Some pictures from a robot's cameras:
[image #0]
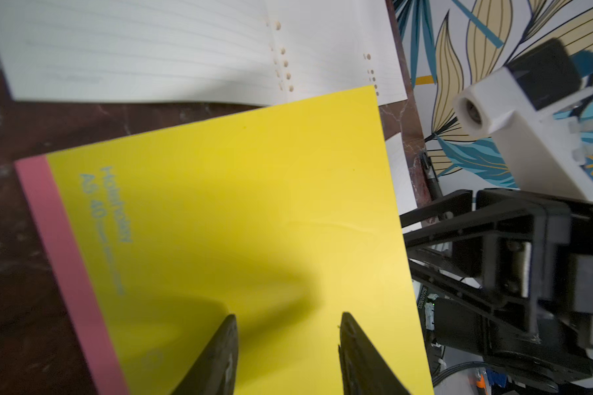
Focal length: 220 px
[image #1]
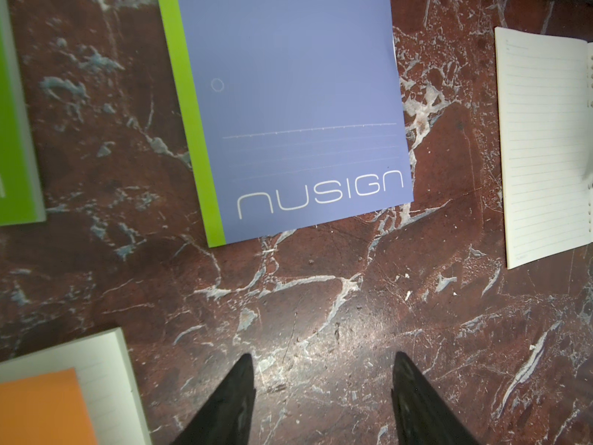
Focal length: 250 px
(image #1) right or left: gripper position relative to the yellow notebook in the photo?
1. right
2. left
1.
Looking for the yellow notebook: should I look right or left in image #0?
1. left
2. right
1.
